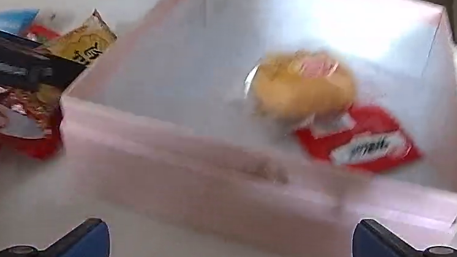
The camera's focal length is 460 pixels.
- Suppose the image is a map with north at the bottom. Is the red sachet at (364, 139) north of the round bun?
1) no
2) yes
- 2
- If y counts upward from the bottom of the image, does min(y of the red sachet at (364, 139), y of the round bun) equal the y of the red sachet at (364, 139)?
1) no
2) yes
- 2
